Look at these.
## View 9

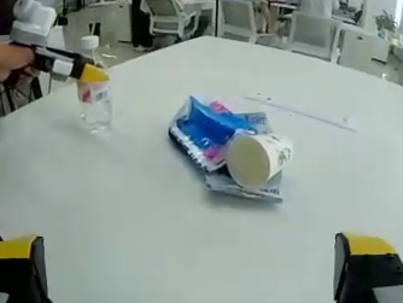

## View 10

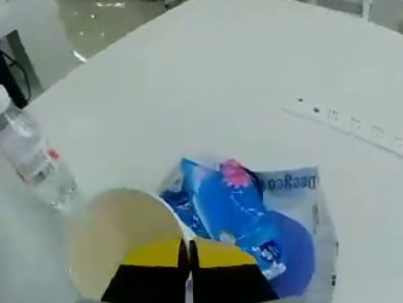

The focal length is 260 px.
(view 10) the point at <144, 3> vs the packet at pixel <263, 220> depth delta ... 9.2 ft
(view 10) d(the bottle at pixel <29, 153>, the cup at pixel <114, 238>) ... 0.5 ft
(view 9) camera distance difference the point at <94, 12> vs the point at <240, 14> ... 6.8 ft
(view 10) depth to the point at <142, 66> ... 1.7 ft
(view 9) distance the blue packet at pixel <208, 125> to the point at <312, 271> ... 0.9 ft
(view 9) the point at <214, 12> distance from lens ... 11.3 ft
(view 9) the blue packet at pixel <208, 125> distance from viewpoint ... 1.3 ft
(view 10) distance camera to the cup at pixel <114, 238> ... 0.5 ft
